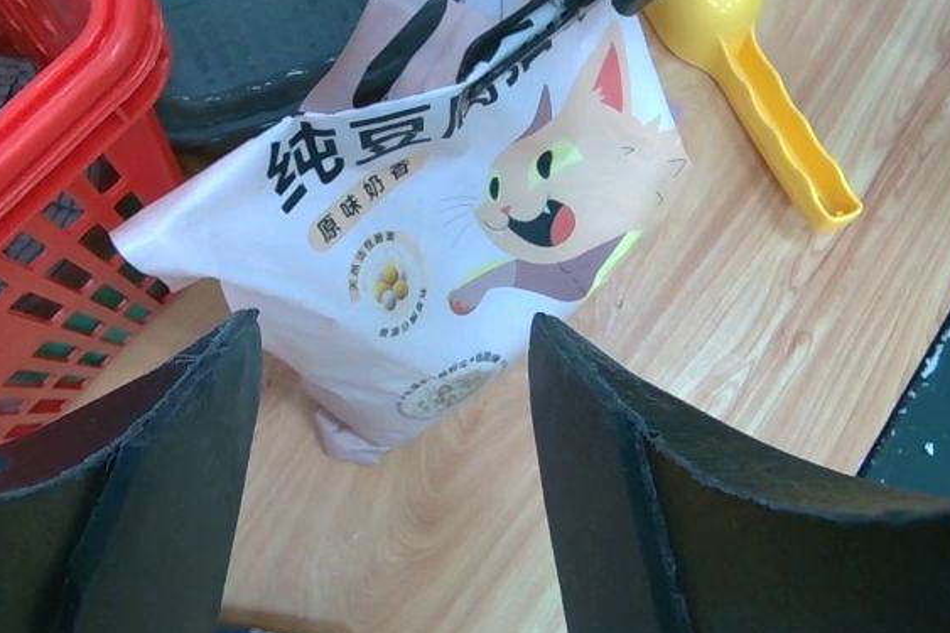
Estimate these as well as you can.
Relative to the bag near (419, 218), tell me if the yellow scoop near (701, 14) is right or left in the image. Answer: Right.
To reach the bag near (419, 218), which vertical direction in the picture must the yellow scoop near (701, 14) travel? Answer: Down.
